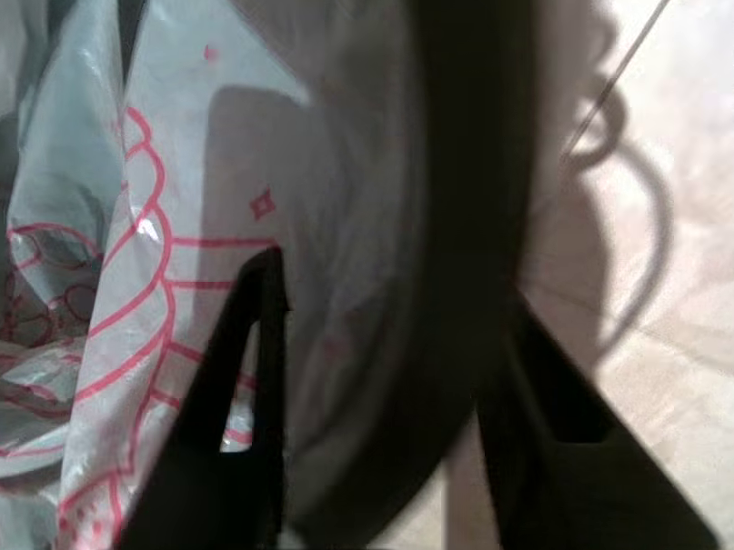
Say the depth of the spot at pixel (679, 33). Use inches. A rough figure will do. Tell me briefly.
12 inches.
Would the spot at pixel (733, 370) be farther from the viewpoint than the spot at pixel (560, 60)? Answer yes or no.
Yes
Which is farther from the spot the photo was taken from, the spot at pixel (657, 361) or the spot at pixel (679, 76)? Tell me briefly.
I think the spot at pixel (657, 361).
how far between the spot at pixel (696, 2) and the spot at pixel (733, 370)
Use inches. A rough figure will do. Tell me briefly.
Around 9 inches.
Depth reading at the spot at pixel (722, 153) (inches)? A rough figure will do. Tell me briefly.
13 inches or so.
